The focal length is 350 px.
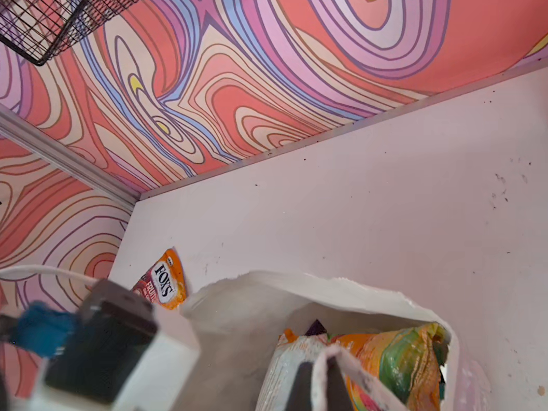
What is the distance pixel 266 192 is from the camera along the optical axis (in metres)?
0.667

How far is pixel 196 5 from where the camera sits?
51.9 centimetres

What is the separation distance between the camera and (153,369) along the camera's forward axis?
0.470 ft

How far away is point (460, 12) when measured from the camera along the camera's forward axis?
44.5cm

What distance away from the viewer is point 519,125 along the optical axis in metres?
0.431

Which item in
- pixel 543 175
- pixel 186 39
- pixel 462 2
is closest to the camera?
pixel 543 175

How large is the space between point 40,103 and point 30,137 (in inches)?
3.67

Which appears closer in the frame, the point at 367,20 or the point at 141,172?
the point at 367,20

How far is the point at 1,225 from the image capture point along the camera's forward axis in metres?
0.757

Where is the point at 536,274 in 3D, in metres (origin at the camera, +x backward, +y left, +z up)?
(-0.352, -0.285, -0.070)

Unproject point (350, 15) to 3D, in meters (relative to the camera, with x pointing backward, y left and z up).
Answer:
(-0.482, -0.113, 0.261)

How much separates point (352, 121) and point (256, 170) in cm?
21.5

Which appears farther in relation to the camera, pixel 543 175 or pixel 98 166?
pixel 98 166

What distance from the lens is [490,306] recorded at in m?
0.367

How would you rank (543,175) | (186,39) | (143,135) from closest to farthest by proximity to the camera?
(543,175) < (186,39) < (143,135)

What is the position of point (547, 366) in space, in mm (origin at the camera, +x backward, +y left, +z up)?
(-318, -264, -145)

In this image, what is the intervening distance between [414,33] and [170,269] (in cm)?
57.0

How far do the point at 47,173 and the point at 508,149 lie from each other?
0.910 metres

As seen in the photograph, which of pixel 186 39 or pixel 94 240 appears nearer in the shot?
pixel 186 39

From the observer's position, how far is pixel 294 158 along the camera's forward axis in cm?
66.4

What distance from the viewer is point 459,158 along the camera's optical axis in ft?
1.517

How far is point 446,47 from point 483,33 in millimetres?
52

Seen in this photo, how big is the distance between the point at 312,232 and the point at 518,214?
11.26 inches
